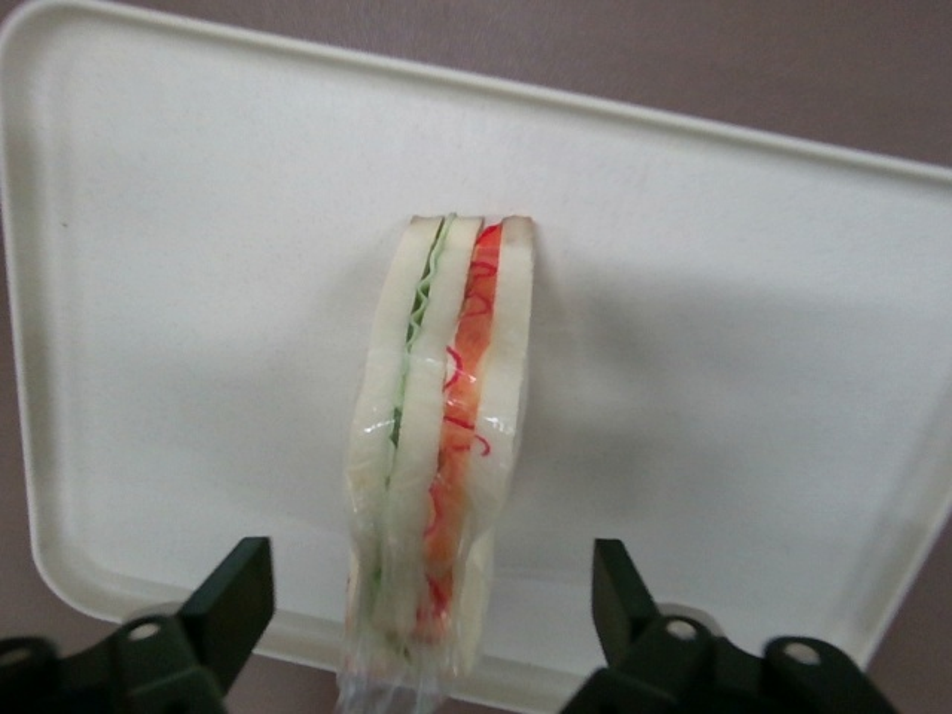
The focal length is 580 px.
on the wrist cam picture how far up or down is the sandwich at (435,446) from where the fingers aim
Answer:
up by 33 millimeters
